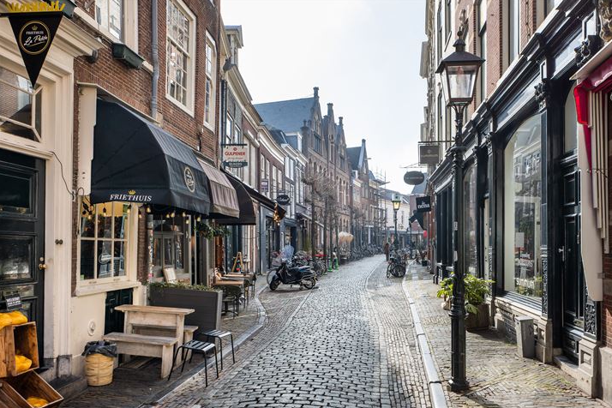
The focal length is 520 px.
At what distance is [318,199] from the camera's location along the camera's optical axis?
38.2m

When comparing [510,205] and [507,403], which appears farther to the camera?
[510,205]

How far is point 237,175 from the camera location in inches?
853

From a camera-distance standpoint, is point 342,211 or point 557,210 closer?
point 557,210

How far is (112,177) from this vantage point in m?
6.74

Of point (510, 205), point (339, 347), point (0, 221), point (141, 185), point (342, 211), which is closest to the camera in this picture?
point (0, 221)

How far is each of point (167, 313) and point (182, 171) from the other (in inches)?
79.9

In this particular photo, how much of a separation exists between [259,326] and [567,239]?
20.1 ft

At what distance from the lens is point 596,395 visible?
228 inches

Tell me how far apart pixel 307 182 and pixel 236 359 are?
80.0 feet

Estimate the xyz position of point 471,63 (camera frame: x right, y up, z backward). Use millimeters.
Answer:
(2037, 1732, -6412)

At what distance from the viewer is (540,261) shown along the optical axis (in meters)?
8.59

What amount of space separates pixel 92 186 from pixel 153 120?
238 centimetres

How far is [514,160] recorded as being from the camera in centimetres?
1007

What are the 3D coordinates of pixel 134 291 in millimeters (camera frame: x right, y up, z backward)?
(-2716, -1389, -8265)

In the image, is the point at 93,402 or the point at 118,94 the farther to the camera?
the point at 118,94

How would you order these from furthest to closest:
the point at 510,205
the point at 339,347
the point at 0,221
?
the point at 510,205, the point at 339,347, the point at 0,221

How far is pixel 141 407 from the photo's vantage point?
5.63 m

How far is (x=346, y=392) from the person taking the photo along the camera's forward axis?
6.12m

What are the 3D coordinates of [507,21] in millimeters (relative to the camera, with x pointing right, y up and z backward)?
(4006, 3647, -10402)

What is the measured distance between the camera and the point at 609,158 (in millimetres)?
5763

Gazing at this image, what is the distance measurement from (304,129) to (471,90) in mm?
35914

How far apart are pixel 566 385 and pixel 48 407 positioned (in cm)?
570
